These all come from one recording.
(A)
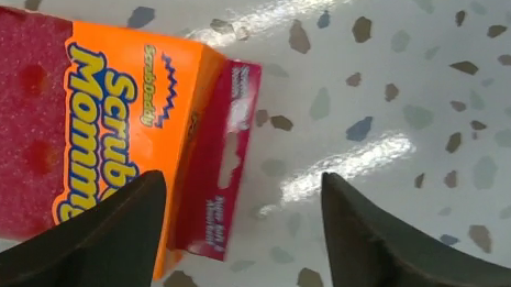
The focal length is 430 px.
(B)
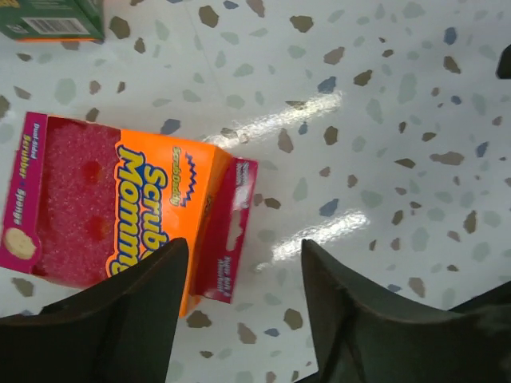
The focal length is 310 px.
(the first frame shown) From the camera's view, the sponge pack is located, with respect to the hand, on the left.
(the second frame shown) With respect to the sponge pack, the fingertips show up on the right side of the frame.
